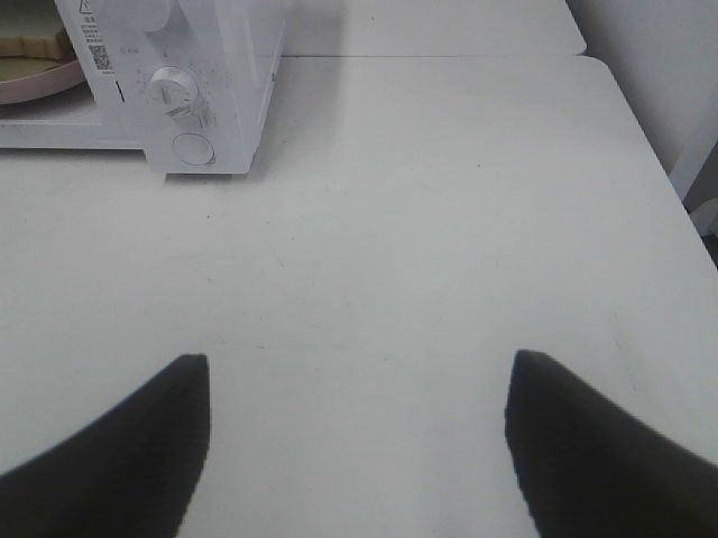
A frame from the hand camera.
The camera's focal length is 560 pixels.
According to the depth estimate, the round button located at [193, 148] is 50.7 cm from the camera.
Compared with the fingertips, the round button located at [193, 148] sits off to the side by 14.1 cm left.
